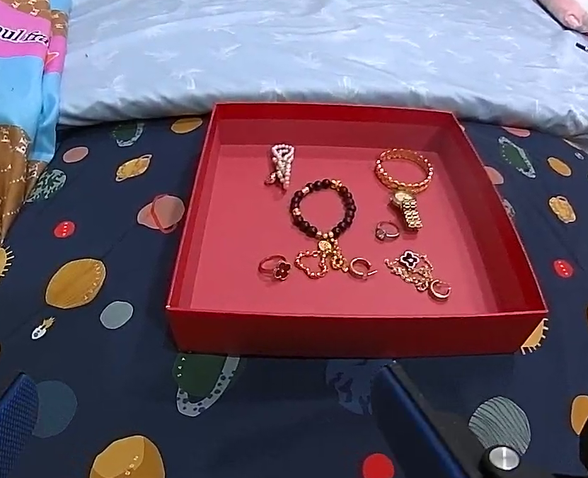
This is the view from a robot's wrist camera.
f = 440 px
From where this photo was taken, how far away is the point at <294, 128>, in inches?
From the lens, the point at <294, 128> is about 16.6 inches away.

What's farther from the viewpoint: the point at <503, 207> or the red tray at <353, 331>? Not visible? Then just say "N/A".
When the point at <503, 207> and the red tray at <353, 331> are compared by camera distance, the farther is the point at <503, 207>.

Point to the planet-print cloth, then give the depth in inches. Not visible? Then just say "N/A".
<201, 466>, 8.7 inches

So how far away from us is the point at <205, 1> in this picture, in inches?
The point at <205, 1> appears at a camera distance of 26.3 inches.

